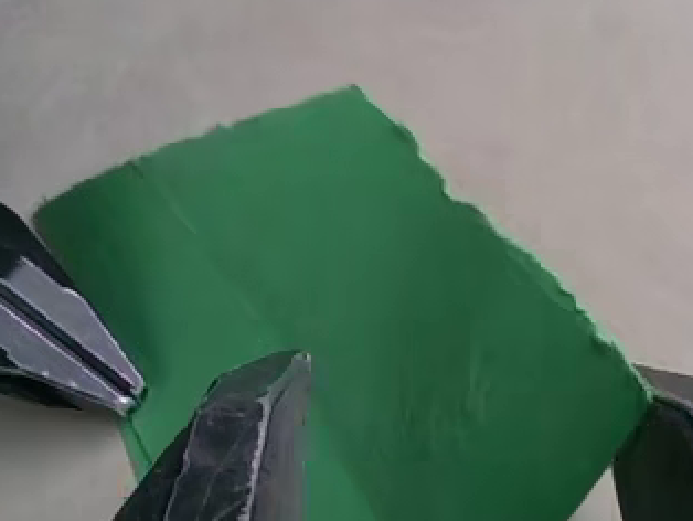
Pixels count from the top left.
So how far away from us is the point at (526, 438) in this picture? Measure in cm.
10 cm
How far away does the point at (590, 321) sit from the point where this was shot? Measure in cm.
12 cm
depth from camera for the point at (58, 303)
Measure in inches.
6 in
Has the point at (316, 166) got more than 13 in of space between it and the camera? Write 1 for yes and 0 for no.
0
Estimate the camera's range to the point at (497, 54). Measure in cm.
16 cm
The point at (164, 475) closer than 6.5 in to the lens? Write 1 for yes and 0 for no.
1
